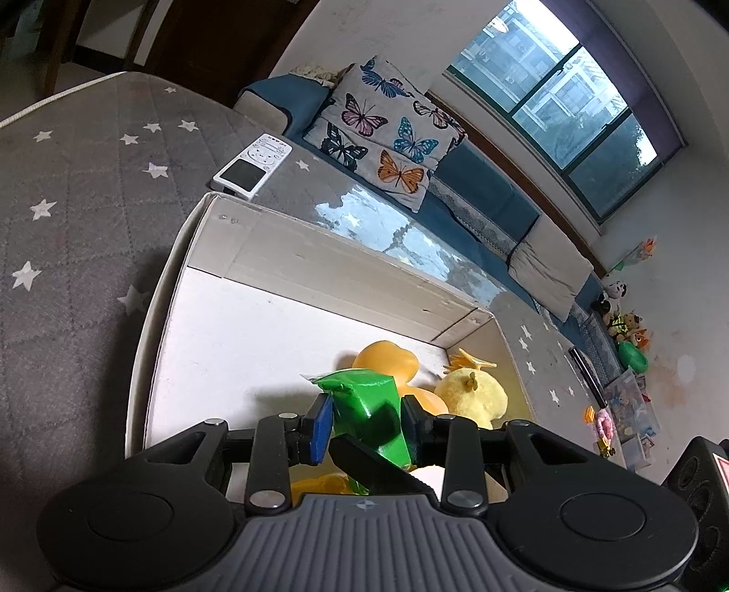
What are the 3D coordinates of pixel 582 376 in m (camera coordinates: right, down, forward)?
(0.483, 0.126, 0.640)

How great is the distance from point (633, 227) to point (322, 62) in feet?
9.037

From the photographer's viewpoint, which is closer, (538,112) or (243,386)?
(243,386)

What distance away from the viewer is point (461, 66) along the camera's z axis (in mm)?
1861

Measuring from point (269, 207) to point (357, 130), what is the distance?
4.021 feet

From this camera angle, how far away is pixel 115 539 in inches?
1.50

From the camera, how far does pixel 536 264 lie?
73.30 inches

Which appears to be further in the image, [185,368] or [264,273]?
[264,273]

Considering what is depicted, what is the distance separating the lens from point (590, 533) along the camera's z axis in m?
0.042

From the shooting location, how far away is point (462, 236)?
5.585ft

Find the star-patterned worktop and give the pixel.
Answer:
[82, 192]

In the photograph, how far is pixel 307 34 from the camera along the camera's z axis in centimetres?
130.1

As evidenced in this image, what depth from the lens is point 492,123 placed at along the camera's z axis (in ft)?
6.583

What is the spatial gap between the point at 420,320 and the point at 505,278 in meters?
1.656

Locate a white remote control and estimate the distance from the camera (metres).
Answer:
(253, 166), 0.327 metres

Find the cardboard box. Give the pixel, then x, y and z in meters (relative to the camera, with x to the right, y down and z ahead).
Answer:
(318, 264), at (-0.035, -0.040, 0.238)

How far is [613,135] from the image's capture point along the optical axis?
78.11 inches

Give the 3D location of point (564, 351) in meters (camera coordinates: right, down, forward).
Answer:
(0.424, 0.066, 0.640)

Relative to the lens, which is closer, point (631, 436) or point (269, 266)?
point (269, 266)

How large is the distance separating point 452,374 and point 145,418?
0.229 metres
